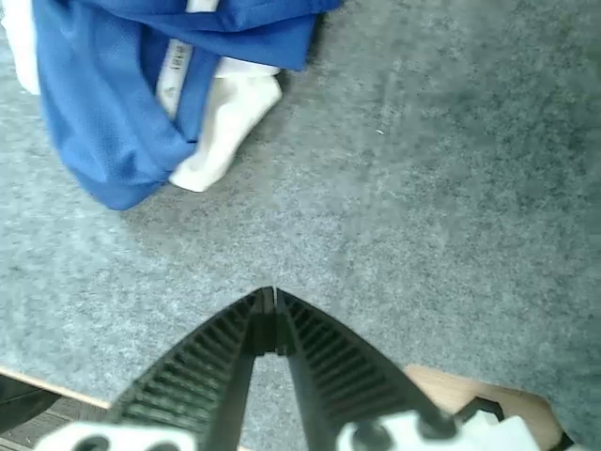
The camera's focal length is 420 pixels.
In this photo, does pixel (567, 345) lie less than 40 cm from the point the shot was taken from? (yes/no)

Yes.

Estimate the camera's range to pixel (283, 378). (Unit: centimetres)

27.2

Of pixel (30, 330) and pixel (98, 149), which sits deeper in the scene?

pixel (30, 330)

Pixel (183, 232) nearer to the lens than pixel (127, 183)? (yes/no)

No.

Are the camera and pixel (123, 116) separated by more than 40 cm? (yes/no)

No.

Can you estimate how far pixel (567, 345) is from pixel (283, 378)? (Unit: centimetres)

16.5

